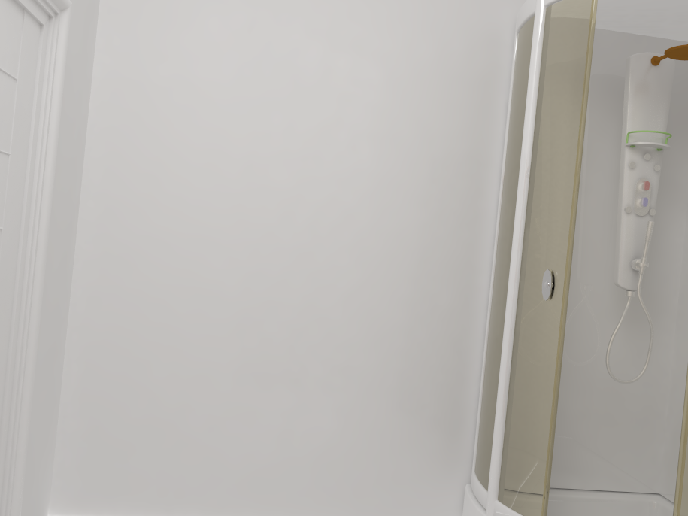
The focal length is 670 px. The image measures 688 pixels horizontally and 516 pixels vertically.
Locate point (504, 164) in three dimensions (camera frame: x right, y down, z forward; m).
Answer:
(0.67, -0.39, 2.77)

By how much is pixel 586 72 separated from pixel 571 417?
1465 millimetres

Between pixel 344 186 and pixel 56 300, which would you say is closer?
pixel 56 300

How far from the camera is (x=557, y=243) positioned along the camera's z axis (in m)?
2.30

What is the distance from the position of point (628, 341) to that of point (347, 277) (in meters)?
1.27

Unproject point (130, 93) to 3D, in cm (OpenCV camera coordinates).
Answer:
(-85, -65, 264)

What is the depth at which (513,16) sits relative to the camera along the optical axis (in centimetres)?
282

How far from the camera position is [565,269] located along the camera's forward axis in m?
2.26

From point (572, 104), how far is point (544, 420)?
43.2 inches

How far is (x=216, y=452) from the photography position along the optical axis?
2717 mm

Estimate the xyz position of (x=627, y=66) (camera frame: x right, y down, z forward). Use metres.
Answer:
(1.15, -0.78, 2.69)

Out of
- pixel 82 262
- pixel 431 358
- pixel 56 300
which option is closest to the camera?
pixel 56 300

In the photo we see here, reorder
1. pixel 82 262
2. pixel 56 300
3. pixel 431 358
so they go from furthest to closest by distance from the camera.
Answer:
pixel 431 358 → pixel 82 262 → pixel 56 300

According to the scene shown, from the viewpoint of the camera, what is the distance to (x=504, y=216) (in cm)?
267

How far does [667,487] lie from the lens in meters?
2.88

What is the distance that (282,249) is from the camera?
273 cm

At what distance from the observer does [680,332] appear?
2882 mm

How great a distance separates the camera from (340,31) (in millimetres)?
2733

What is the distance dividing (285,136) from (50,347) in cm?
120

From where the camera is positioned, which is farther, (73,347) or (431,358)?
(431,358)

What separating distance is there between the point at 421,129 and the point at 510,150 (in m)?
0.38

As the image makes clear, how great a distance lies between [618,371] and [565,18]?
1503mm

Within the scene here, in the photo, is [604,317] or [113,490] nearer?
[113,490]
